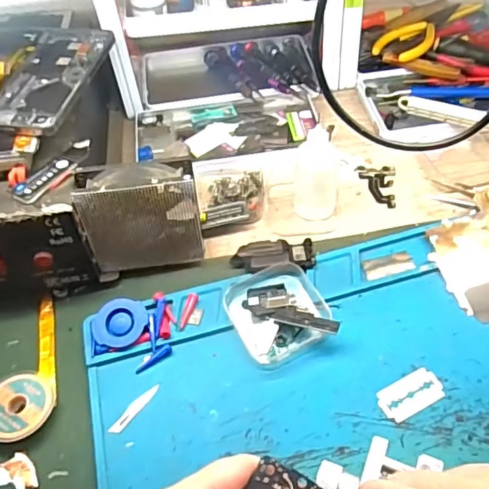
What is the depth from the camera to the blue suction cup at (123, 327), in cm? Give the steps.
Edges: (90, 321), (149, 321)
True size across the line of sight ≈ 4.1 cm
Apparent size = 149 - 90 = 59 px
Focal length ≈ 530 px
Distance = focal length * true size / apparent size = 530 * 4.1 / 59 = 36.8 cm
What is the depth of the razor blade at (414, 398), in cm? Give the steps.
Edges: (382, 411), (438, 378)
True size across the line of sight ≈ 4.2 cm
Apparent size = sqrt((438 - 382)^2 + (411 - 378)^2) = 65 px
Distance = focal length * true size / apparent size = 530 * 4.2 / 65 = 34.2 cm
